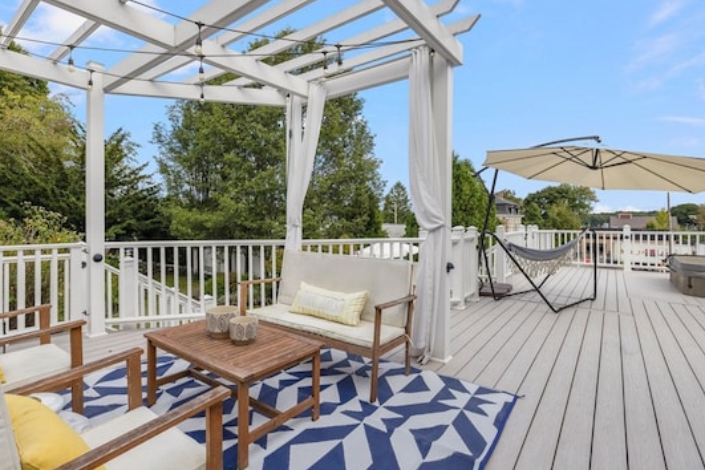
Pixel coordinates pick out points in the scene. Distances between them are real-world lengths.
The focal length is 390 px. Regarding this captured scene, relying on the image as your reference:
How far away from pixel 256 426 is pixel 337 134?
11101 millimetres

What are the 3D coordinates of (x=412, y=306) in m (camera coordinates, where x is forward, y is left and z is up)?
(2.93, -0.44, -0.53)

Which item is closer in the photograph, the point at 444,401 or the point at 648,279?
the point at 444,401

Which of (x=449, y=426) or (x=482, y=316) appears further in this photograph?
(x=482, y=316)

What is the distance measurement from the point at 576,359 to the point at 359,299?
191 cm

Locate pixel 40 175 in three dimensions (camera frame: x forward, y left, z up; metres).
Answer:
(9.97, 8.30, 1.57)

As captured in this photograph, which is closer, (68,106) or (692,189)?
(692,189)

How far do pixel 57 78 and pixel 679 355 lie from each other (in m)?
6.07

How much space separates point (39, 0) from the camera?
97.8 inches

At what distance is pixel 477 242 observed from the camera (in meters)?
6.07

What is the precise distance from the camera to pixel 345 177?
41.0 ft

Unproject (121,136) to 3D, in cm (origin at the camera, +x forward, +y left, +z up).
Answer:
(1161, 709, 303)

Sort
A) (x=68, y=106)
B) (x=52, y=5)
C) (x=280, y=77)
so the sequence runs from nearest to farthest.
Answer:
(x=52, y=5) < (x=280, y=77) < (x=68, y=106)

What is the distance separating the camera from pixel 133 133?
12.2 meters

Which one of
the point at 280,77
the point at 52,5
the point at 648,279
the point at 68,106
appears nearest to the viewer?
the point at 52,5

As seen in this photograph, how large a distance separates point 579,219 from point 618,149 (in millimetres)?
33493

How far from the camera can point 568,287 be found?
6.67 metres

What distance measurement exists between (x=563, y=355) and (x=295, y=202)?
2.93 meters

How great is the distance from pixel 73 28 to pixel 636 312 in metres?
6.77

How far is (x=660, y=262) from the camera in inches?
335

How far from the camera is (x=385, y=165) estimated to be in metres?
13.5

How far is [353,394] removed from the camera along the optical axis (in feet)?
8.66

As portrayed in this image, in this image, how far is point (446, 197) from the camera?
11.0 feet
